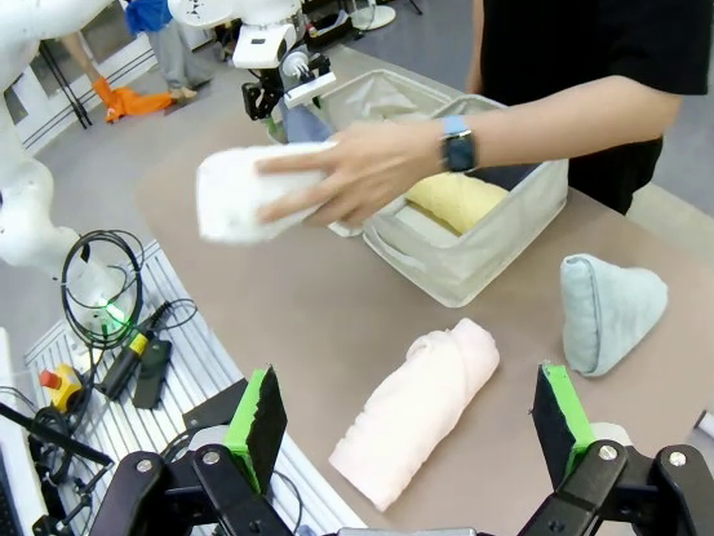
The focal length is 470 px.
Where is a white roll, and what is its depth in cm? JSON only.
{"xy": [420, 402], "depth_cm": 50.2}
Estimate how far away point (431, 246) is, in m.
0.565
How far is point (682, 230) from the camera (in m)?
1.760
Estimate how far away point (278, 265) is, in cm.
76.4
